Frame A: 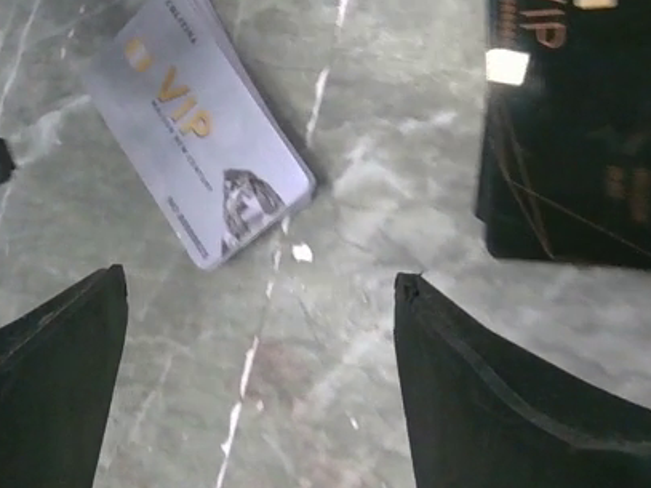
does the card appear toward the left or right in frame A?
Left.
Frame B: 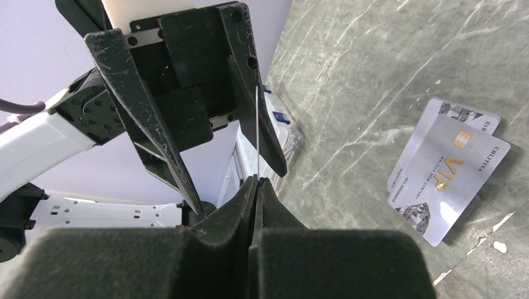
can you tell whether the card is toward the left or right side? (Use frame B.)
Right.
